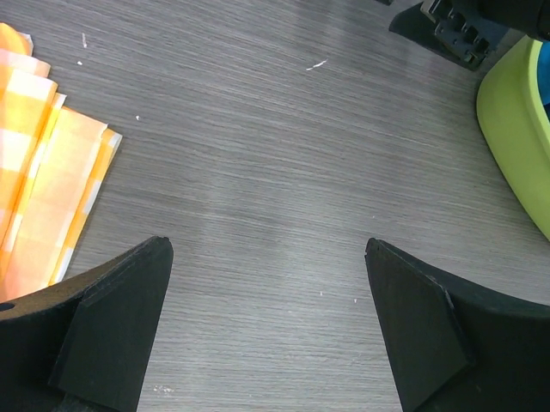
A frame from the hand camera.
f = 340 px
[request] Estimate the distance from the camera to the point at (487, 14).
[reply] Somewhere near 0.201 meters.
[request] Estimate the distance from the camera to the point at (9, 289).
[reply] Somewhere near 0.226 meters.
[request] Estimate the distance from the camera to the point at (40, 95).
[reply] Somewhere near 0.231 meters.
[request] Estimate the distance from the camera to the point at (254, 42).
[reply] Somewhere near 0.285 meters.
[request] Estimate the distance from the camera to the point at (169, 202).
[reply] Somewhere near 0.263 meters.
